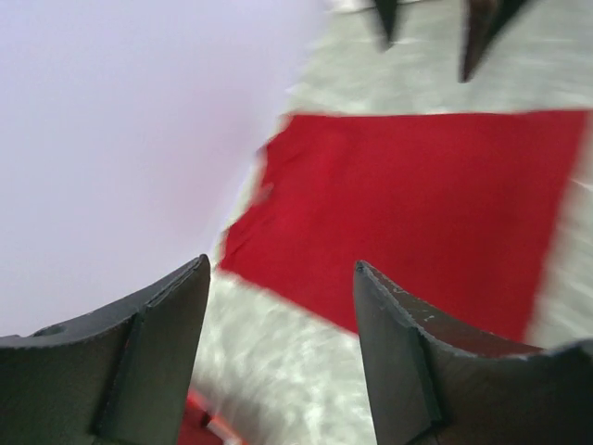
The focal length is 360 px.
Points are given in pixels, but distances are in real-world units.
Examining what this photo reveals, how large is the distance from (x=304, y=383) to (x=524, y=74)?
0.409 metres

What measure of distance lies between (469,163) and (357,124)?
168mm

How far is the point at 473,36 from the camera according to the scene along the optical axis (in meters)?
0.220

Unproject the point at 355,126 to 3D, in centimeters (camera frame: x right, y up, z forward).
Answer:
(8.1, 13.3, 49.1)

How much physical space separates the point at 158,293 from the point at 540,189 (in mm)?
348

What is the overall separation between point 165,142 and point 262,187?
15.4cm

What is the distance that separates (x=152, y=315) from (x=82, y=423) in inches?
1.13

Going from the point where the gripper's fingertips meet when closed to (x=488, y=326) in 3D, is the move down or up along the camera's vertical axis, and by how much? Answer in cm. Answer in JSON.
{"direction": "down", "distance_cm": 7.1}

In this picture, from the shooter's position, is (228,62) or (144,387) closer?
(144,387)

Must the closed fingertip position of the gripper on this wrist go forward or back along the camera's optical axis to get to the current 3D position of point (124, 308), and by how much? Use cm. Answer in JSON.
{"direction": "back", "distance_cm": 5.8}

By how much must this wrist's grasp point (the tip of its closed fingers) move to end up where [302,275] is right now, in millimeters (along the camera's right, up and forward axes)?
(15, -45, 297)

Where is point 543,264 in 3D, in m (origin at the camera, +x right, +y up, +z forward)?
(0.212, -0.034, 0.306)

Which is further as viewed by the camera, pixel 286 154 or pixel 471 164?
pixel 286 154

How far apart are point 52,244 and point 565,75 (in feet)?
1.941

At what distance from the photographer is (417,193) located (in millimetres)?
397

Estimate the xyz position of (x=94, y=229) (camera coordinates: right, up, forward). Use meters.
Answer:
(-0.258, -0.006, 0.462)

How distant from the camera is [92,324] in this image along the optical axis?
0.080m

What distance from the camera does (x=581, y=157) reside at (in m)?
0.320

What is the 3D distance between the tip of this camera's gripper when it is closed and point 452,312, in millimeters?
245

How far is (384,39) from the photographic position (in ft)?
0.941

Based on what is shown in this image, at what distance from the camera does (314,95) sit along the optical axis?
57.1 centimetres

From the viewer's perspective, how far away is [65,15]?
389mm

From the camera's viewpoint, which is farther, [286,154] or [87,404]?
[286,154]

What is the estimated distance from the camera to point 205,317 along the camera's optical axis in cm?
53.3

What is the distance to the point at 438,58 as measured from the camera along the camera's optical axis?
0.455 metres

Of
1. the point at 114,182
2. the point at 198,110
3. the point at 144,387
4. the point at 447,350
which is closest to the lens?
the point at 447,350

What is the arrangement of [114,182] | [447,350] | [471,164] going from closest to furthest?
[447,350], [471,164], [114,182]
